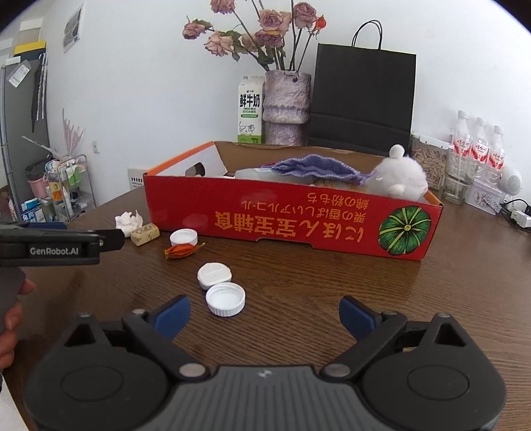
The box near (x=212, y=204) lies at roughly twenty-five centimetres from the camera.
To fit around the white ribbed cap near (x=225, y=298), the fingers should spread three centimetres.
Measured from the camera, the farther of the white tissue near (x=126, y=222) and the white plush toy near (x=399, y=177) is the white tissue.
